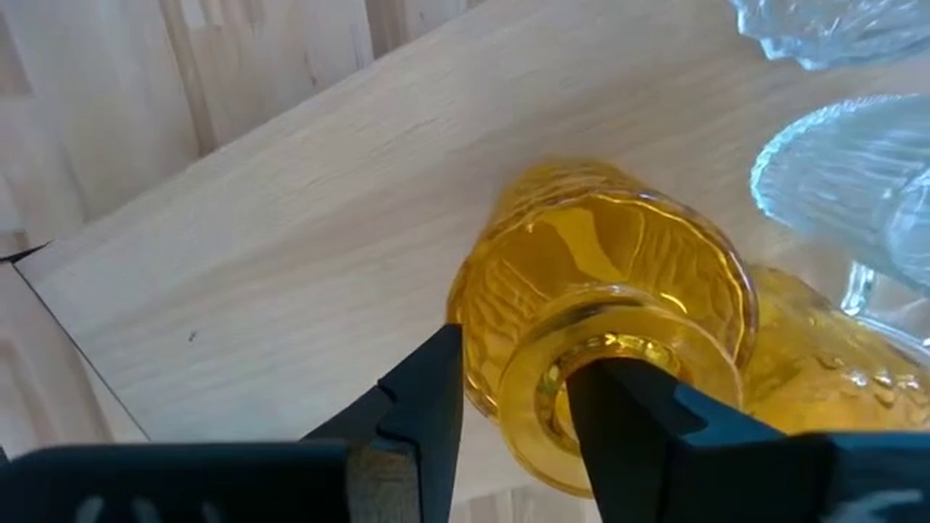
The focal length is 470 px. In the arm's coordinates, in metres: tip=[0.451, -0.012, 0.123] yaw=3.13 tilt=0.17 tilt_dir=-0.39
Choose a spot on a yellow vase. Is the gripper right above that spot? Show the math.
Yellow vase: at (605, 276)
Going straight down, the gripper lands at: (519, 341)
Offset right in the picture ≈ 0.018 m
Offset up in the picture ≈ 0.016 m
Picture right, in the arm's axes = (cos(yaw), sin(yaw)) = (cos(3.13), sin(3.13)) = (-1.000, 0.012)
Picture up, in the arm's axes = (-sin(yaw), cos(yaw)) = (-0.012, -1.000)
Move = offset right × picture right + offset up × picture up = 0.018 × (-1.000, 0.012) + 0.016 × (-0.012, -1.000) = (-0.018, -0.016) m
Target = tip + move = (0.451, -0.012) + (-0.018, -0.016) = (0.433, -0.028) m
Length of the move = √((-0.018)² + (-0.016)²) = 0.024 m
Lined up (within 0.02 m)? 0.024 ≥ 0.02, so no
